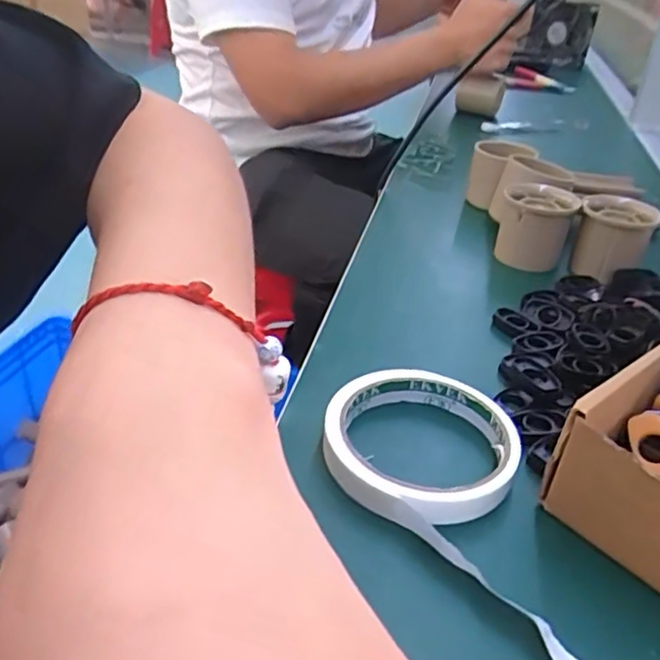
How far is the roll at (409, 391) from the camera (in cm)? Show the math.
Edge pixels: (322, 447), (521, 447)
Real size ≈ 9.6 cm
Size in the image = 521 - 322 = 199 px
Focal length ≈ 640 px
Depth = focal length × real size / size in the image = 640 × 9.6 / 199 = 30.9 cm
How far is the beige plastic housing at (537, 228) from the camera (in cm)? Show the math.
Edge pixels: (545, 184), (529, 272)
Real size ≈ 7.0 cm
Size in the image = √((545 - 529)² + (272 - 184)²) = 89 px
Depth = focal length × real size / size in the image = 640 × 7.0 / 89 = 50.3 cm
